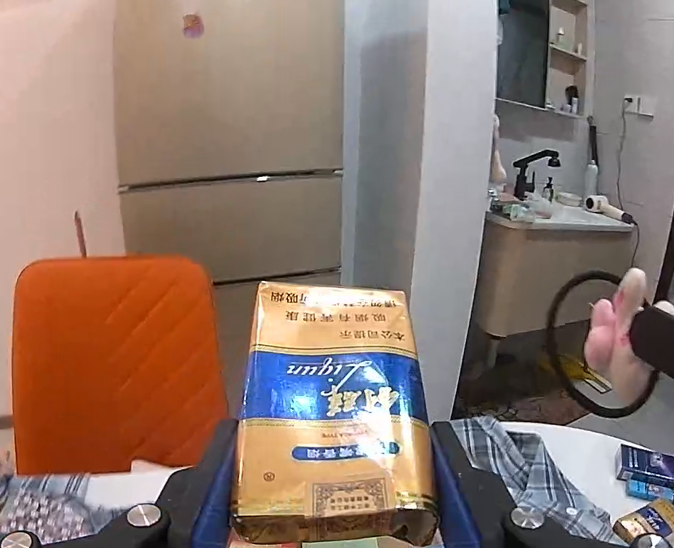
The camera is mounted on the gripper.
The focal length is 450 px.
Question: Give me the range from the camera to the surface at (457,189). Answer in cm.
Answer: 125.0 cm

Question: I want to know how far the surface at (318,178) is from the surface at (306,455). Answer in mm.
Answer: 972 mm

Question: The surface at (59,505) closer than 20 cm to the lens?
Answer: no

